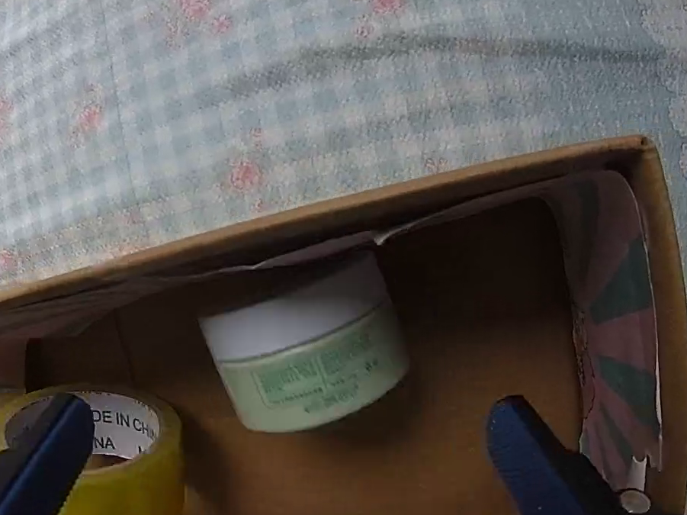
the round white lid at 338,298 estimated length ... 65 mm
estimated width of the round white lid at 338,298 ... 16 mm
camera depth of the round white lid at 338,298 ... 144 mm
